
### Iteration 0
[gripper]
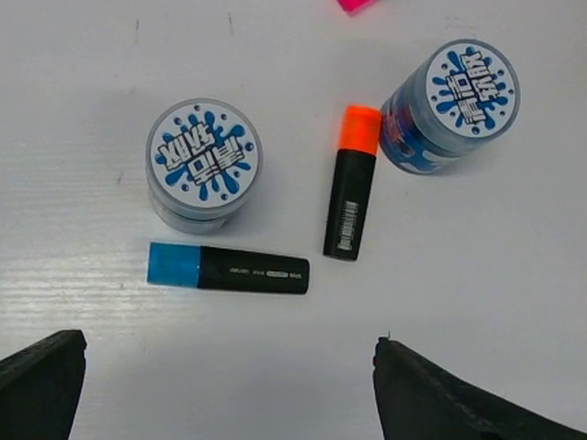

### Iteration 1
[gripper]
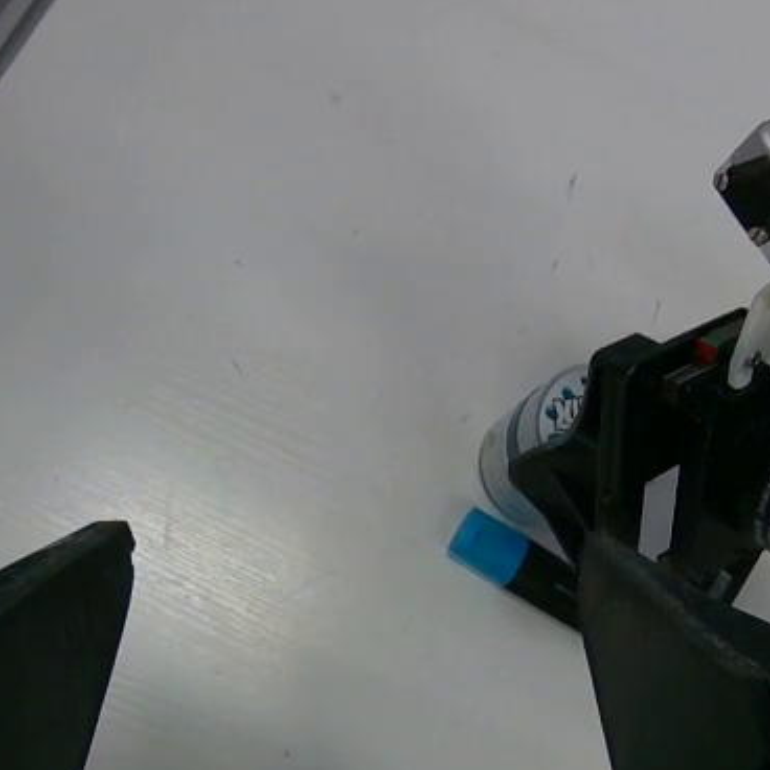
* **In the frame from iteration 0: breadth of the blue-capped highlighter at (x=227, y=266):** 2.6 cm
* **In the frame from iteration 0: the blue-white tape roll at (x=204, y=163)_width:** 6.1 cm
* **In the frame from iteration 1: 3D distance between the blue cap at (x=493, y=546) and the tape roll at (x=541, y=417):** 7.1 cm
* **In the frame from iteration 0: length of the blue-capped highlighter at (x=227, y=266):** 10.5 cm
